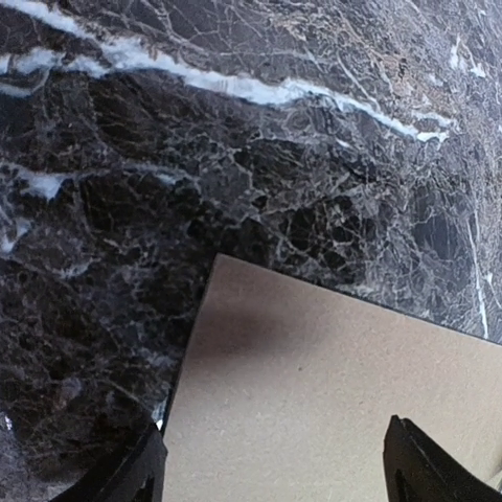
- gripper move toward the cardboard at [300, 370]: 0.9 centimetres to the right, then 0.1 centimetres up, then 2.9 centimetres forward.
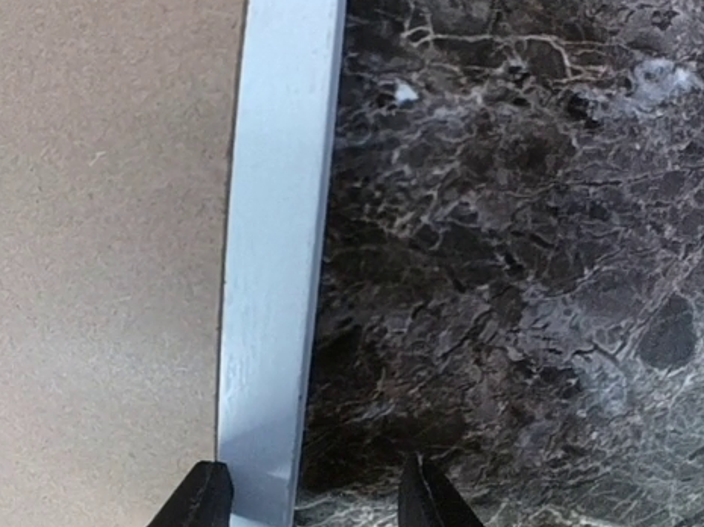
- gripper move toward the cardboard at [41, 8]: 6.2 centimetres to the left, then 8.7 centimetres up, then 4.9 centimetres forward.
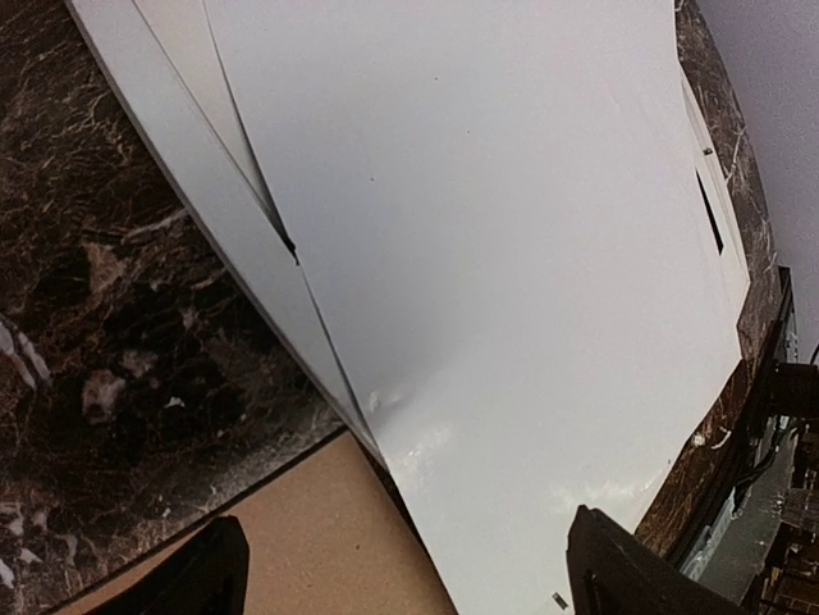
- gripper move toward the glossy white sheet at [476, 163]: 2.8 centimetres to the right, then 7.2 centimetres up, then 11.3 centimetres forward.
